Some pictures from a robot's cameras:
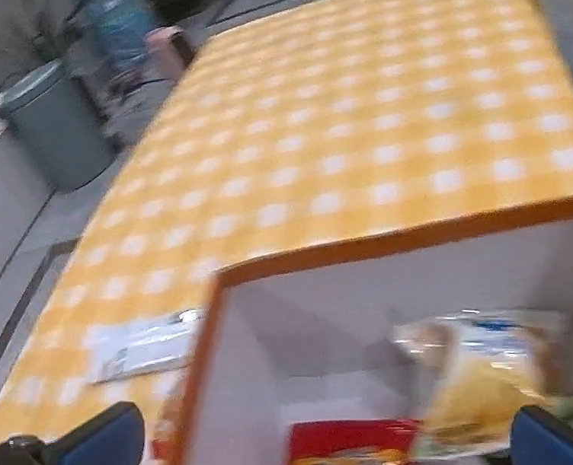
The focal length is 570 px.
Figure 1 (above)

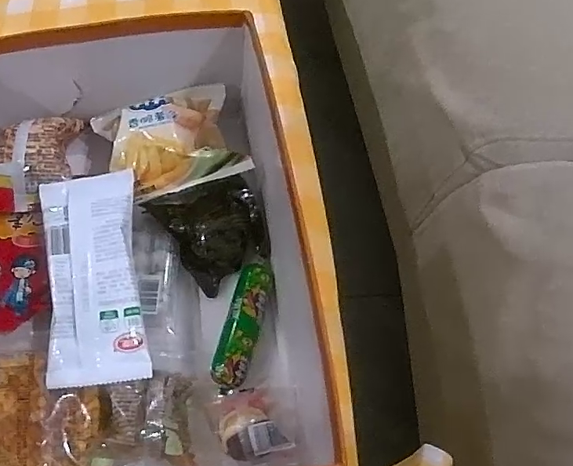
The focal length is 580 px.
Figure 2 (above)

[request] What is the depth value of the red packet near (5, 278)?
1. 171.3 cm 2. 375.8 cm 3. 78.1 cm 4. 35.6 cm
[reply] 4
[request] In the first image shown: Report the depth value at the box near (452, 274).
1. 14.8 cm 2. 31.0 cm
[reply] 2
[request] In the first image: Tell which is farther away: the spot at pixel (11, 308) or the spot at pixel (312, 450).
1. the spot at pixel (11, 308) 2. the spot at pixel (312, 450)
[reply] 1
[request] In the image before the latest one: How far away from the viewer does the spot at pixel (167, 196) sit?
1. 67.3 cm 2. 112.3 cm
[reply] 1
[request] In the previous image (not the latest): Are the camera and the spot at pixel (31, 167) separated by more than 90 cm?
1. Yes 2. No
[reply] 1
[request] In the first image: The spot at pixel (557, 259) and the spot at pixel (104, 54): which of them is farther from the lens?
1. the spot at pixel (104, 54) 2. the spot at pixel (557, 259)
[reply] 1
